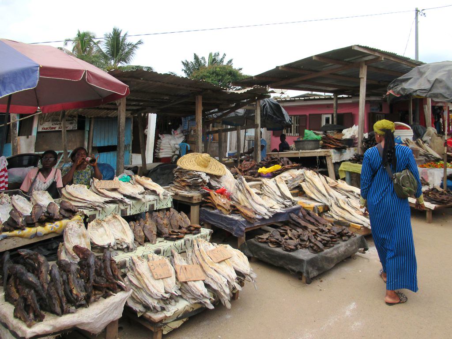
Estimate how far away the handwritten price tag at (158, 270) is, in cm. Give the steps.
Opposite edges: (150, 271), (171, 266)
True size: about 20.0 cm
Apparent size = sqrt((171 - 150)^2 + (271 - 266)^2) = 22 px
Focal length: about 330 px
Depth = focal length * true size / apparent size = 330 * 20.0 / 22 = 300.0 cm
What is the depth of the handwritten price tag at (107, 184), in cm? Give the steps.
Opposite edges: (95, 185), (119, 184)
True size: about 33.9 cm
Apparent size = sqrt((119 - 95)^2 + (185 - 184)^2) = 24 px
Depth = focal length * true size / apparent size = 330 * 33.9 / 24 = 466.1 cm
